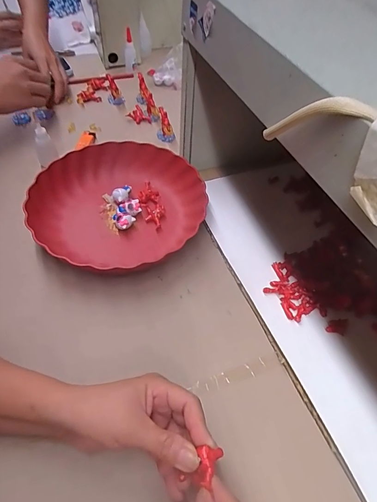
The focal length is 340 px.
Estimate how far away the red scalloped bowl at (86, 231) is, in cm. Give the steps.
Opposite edges: (23, 204), (208, 203)
Real size ~ 27.4 cm
Size in the image = sqrt((208 - 23)**2 + (204 - 203)**2) = 185 px
Distance from the camera = focal length * real size / size in the image = 340 * 27.4 / 185 = 50.4 cm
